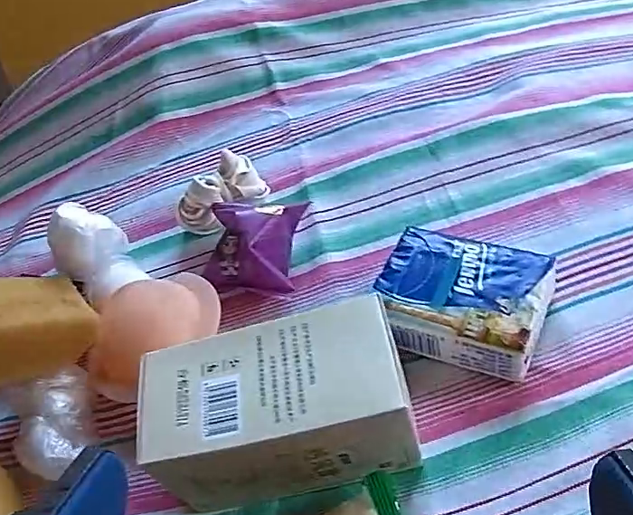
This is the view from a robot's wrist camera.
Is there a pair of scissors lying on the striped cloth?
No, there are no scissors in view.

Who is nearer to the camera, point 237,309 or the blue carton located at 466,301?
It's the blue carton located at 466,301.

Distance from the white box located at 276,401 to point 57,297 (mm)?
137 mm

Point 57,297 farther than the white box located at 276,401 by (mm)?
Around 68 mm deeper.

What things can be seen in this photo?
A striped cloth, a beige box with a barcode, a blue and white carton, a purple packet, a peach-coloured rounded object, white bundled items and clear plastic wrapping.

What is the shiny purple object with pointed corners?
It is a small purple packet.

